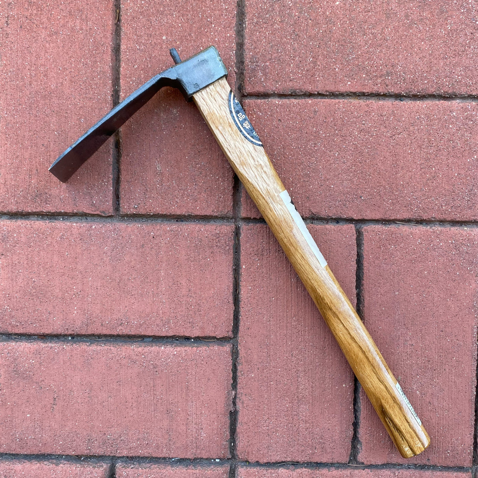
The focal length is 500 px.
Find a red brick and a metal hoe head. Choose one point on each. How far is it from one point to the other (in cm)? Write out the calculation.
Red brick: pixel (290, 354), depth ≈ 43.7 cm
Metal hoe head: pixel (126, 109), depth ≈ 39.0 cm
Gap in the image plane ≈ 24.3 cm
Depth gap = 43.7 - 39.0 = 4.7 cm
Straight-line distance = √(gap in the image plane² + depth gap²) = √(24.3² + 4.7²) = 24.8 cm
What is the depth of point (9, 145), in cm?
43.4
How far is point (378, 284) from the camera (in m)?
0.436
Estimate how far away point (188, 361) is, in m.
0.440
